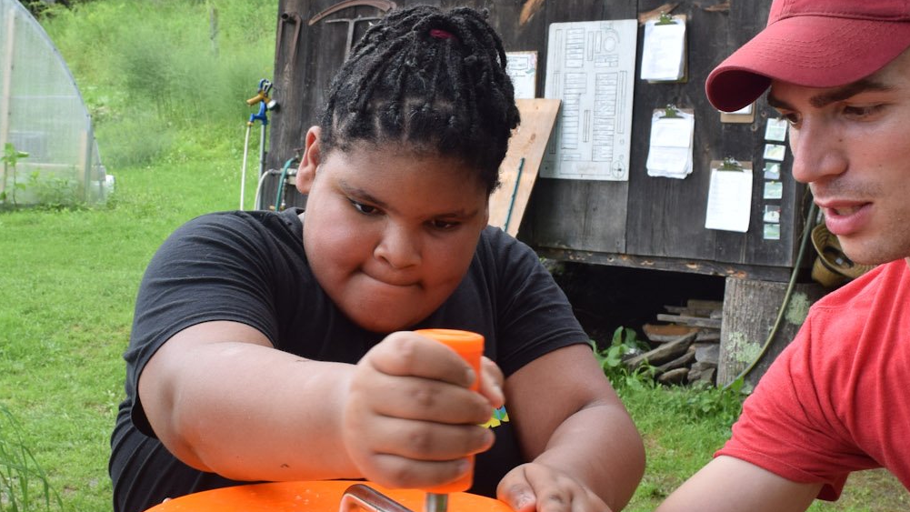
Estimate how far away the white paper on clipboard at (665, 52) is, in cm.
670.7
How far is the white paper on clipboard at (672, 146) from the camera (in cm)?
669.9
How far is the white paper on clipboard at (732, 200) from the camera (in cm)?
641.8
